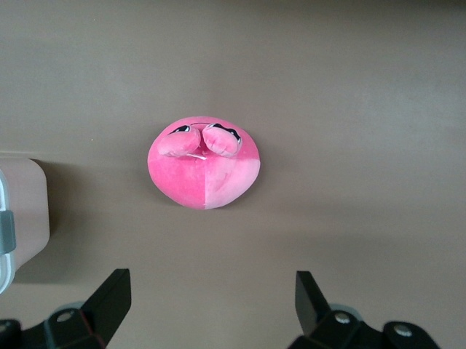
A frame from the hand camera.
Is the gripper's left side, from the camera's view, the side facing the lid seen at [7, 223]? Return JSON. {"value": "yes"}
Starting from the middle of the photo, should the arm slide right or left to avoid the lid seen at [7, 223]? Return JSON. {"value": "right"}
